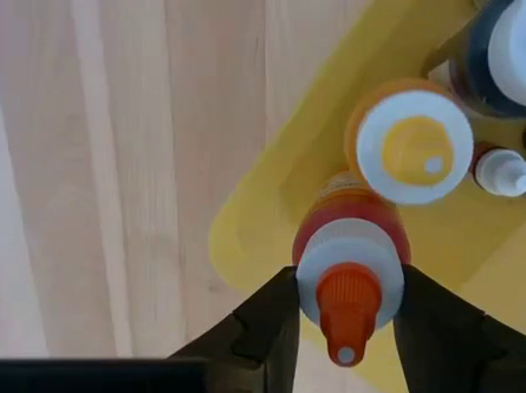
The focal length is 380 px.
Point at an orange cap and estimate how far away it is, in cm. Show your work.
Position in the image: (349, 293)
Opposite edges: (349, 262), (349, 366)
Span in the image = 366 - 262 = 104 px
Physical span ≈ 2.4 cm
Distance from the camera = focal length · physical span / span in the image = 380 · 2.4 / 104 = 8.8 cm
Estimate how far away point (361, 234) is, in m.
0.096
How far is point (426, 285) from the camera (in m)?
0.088
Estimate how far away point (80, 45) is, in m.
0.188
